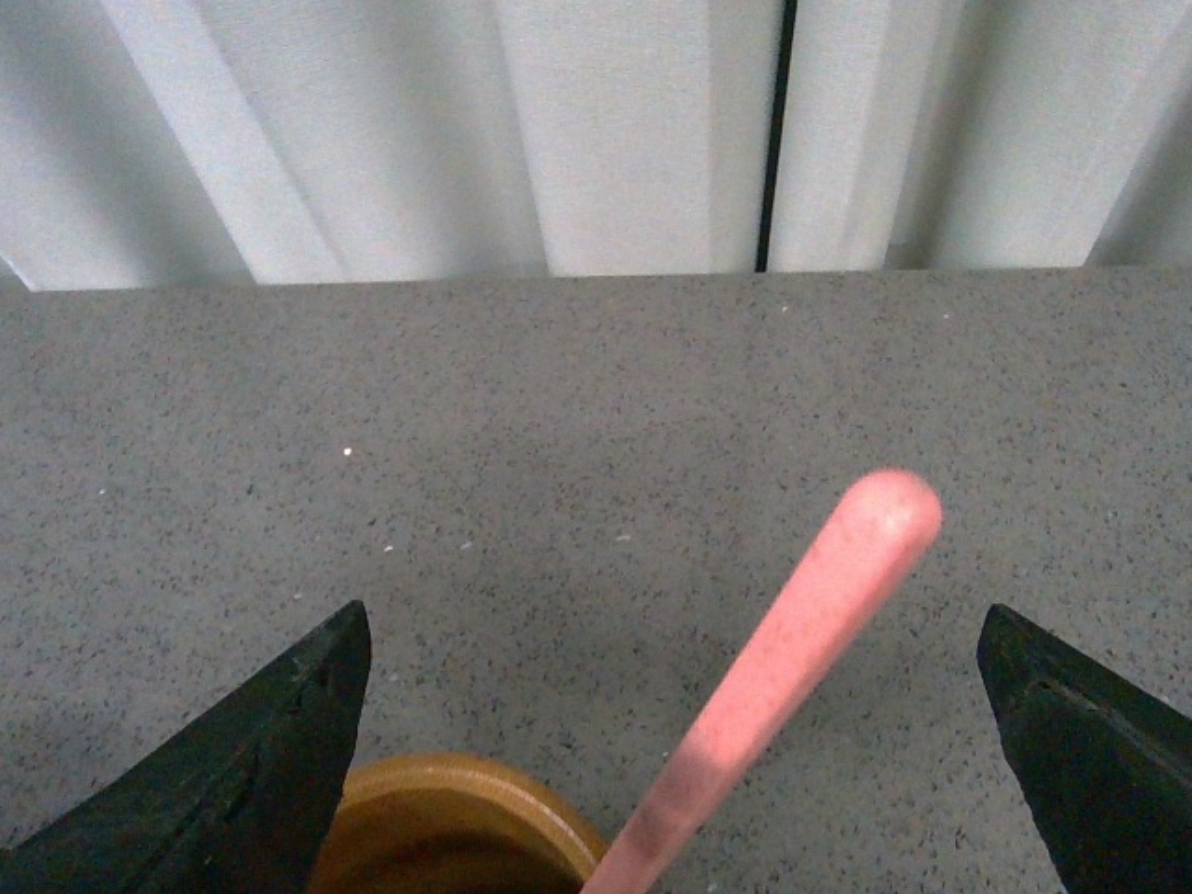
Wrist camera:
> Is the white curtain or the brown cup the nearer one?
The brown cup.
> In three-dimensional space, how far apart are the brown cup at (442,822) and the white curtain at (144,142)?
44.4 centimetres.
